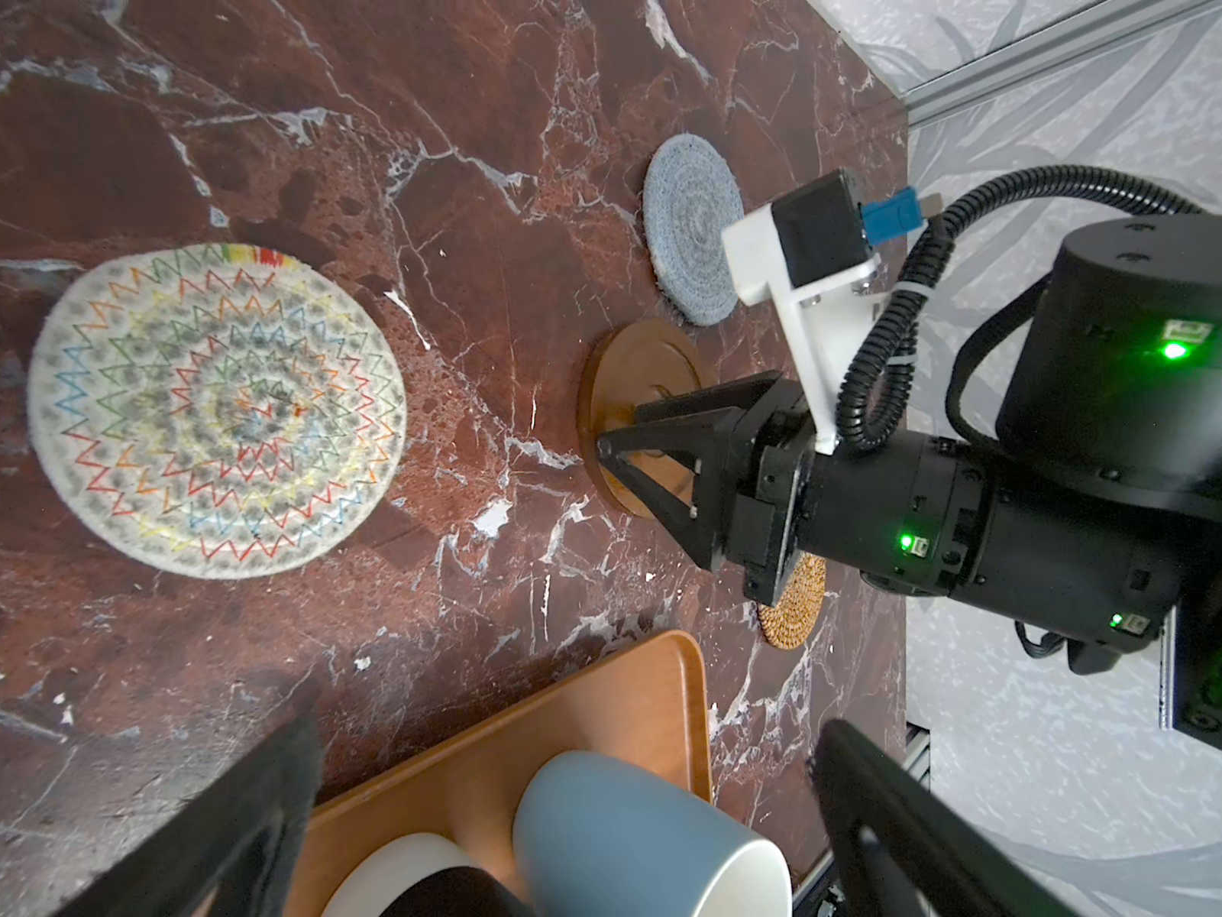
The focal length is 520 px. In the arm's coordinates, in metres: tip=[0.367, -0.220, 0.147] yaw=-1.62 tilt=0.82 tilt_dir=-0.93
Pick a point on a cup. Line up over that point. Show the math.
Cup: pixel (620, 842)
Spot straight below the gripper: (331, 605)
Error right in the image ≈ 0.088 m
Error up in the image ≈ -0.089 m
Image right, in the arm's axes = (cos(yaw), sin(yaw)) = (cos(-1.62), sin(-1.62)) = (-0.049, -0.999)
Image up, in the arm's axes = (-sin(yaw), cos(yaw)) = (0.999, -0.049)
Move = error right · image right + error up · image up = 0.088 · (-0.049, -0.999) + (-0.089) · (0.999, -0.049) = (-0.093, -0.084) m
New position = tip + move = (0.367, -0.220) + (-0.093, -0.084) = (0.274, -0.304) m
Length of the move = √((-0.093)² + (-0.084)²) = 0.125 m
Lined up before the move (within 0.02 m)? 0.125 ≥ 0.02, so no
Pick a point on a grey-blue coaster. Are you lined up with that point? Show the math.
Grey-blue coaster: pixel (691, 189)
Spot straight below the gripper: (331, 605)
Error right in the image ≈ 0.208 m
Error up in the image ≈ 0.212 m
Image right, in the arm's axes = (cos(yaw), sin(yaw)) = (cos(-1.62), sin(-1.62)) = (-0.049, -0.999)
Image up, in the arm's axes = (-sin(yaw), cos(yaw)) = (0.999, -0.049)
Move = error right · image right + error up · image up = 0.208 · (-0.049, -0.999) + 0.212 · (0.999, -0.049) = (0.202, -0.218) m
New position = tip + move = (0.367, -0.220) + (0.202, -0.218) = (0.569, -0.438) m
Length of the move = √(0.202² + (-0.218)²) = 0.297 m
Lined up (within 0.02 m)? 0.297 ≥ 0.02, so no
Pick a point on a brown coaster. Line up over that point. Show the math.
Brown coaster: pixel (788, 619)
Spot straight below the gripper: (331, 605)
Error right in the image ≈ 0.348 m
Error up in the image ≈ -0.066 m
Image right, in the arm's axes = (cos(yaw), sin(yaw)) = (cos(-1.62), sin(-1.62)) = (-0.049, -0.999)
Image up, in the arm's axes = (-sin(yaw), cos(yaw)) = (0.999, -0.049)
Move = error right · image right + error up · image up = 0.348 · (-0.049, -0.999) + (-0.066) · (0.999, -0.049) = (-0.083, -0.344) m
New position = tip + move = (0.367, -0.220) + (-0.083, -0.344) = (0.284, -0.564) m
Length of the move = √((-0.083)² + (-0.344)²) = 0.354 m
Lined up before the move (within 0.02 m)? 0.354 ≥ 0.02, so no
